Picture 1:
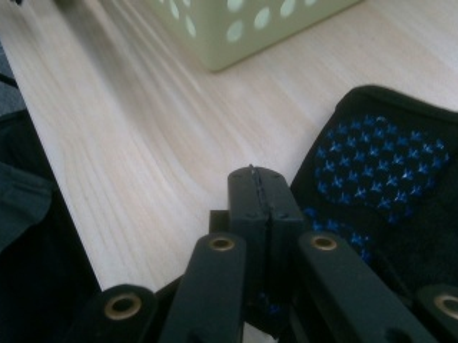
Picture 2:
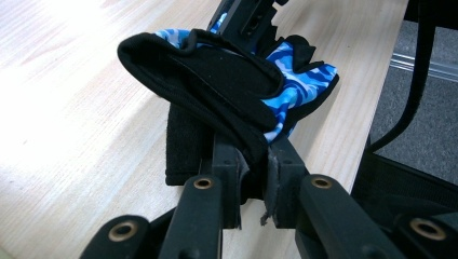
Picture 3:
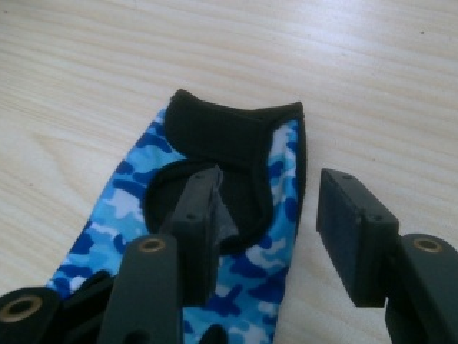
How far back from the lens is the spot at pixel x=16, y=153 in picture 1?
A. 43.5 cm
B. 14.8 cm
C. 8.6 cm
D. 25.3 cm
D. 25.3 cm
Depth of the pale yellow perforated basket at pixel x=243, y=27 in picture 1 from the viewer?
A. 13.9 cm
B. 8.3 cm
A. 13.9 cm
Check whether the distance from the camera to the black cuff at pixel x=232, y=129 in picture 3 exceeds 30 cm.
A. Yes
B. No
B. No
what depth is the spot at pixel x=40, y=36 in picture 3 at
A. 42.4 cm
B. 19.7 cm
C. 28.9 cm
B. 19.7 cm
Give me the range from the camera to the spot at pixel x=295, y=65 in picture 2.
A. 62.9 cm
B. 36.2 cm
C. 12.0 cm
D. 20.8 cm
C. 12.0 cm
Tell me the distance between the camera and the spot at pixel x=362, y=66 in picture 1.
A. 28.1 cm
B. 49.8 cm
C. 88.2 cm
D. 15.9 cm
D. 15.9 cm
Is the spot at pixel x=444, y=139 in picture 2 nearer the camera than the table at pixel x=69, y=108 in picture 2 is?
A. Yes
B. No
B. No
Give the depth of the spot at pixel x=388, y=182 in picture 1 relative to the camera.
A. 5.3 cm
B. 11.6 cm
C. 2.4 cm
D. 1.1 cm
B. 11.6 cm
